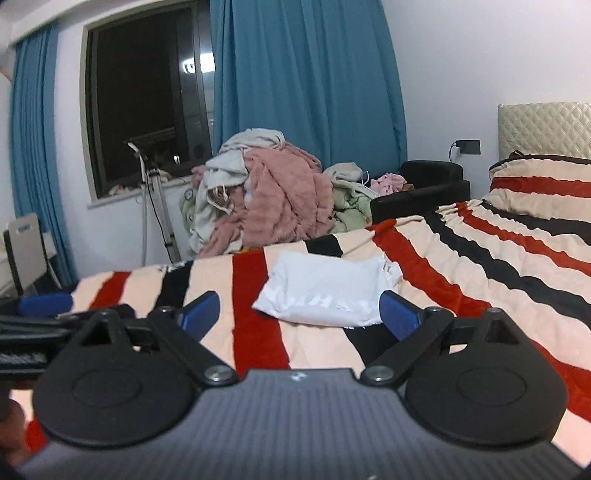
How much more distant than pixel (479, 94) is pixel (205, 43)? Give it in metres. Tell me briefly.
Something like 0.43 metres.
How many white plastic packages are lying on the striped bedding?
One
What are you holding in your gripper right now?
Nothing is held in the gripper; it is open and empty.
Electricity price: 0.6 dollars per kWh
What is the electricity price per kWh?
0.6 dollars
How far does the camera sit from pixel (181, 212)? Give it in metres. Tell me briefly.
1.60 metres or so.
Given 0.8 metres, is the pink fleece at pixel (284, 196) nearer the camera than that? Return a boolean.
false
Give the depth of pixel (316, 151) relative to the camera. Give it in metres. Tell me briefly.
1.87 metres.
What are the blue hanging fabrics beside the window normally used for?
Covering the window to block light and give privacy
